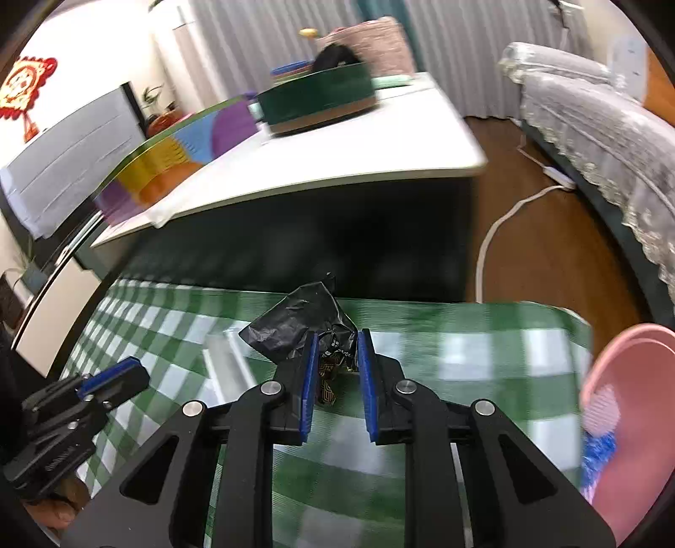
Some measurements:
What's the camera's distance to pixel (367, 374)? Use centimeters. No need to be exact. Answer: About 9 cm.
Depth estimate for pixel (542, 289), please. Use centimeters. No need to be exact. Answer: About 46 cm.
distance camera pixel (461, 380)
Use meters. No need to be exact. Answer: About 0.13 m.
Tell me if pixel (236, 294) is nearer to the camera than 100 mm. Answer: Nope.
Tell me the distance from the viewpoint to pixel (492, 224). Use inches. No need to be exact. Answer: About 26 in.
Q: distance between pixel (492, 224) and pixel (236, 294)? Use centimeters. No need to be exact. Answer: About 71 cm.
